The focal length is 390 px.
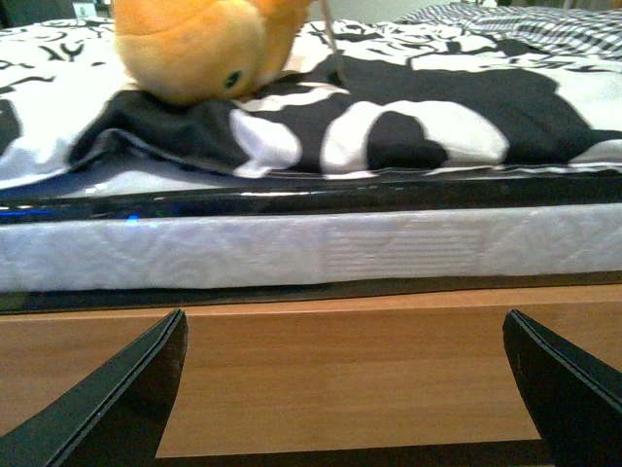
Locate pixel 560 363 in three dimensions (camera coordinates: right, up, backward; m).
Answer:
(0.052, -0.026, -0.079)

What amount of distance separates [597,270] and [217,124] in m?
0.29

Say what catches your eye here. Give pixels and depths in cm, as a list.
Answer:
- toy [199, 44]: 25.8 cm

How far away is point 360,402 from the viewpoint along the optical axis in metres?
0.32

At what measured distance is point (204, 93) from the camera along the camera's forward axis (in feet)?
0.93

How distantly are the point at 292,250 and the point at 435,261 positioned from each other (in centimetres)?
10.1

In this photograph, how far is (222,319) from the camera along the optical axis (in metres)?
0.27

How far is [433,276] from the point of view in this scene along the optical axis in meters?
0.28

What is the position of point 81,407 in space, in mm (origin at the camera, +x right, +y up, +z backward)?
(-39, -29, -65)

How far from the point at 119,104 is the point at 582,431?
29.4cm

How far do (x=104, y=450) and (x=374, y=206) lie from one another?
0.21m

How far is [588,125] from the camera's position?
0.26 meters

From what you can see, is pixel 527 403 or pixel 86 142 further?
pixel 86 142

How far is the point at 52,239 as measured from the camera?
248 mm

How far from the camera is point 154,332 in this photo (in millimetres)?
87

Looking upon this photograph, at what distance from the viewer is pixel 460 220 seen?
0.26m

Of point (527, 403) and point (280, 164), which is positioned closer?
point (527, 403)
